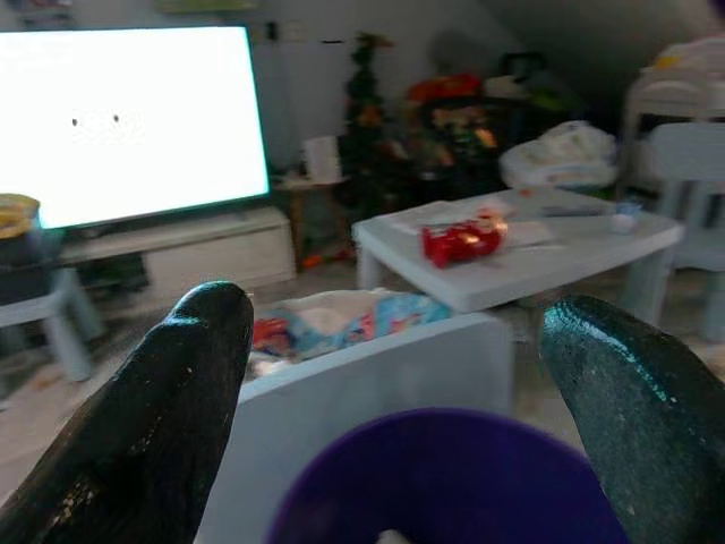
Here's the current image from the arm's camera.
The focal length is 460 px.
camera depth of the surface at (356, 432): 42.5 cm
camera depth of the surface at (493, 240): 105.2 cm
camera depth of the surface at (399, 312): 114.4 cm
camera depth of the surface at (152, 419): 6.0 cm
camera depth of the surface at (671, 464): 6.3 cm
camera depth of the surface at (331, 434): 45.5 cm
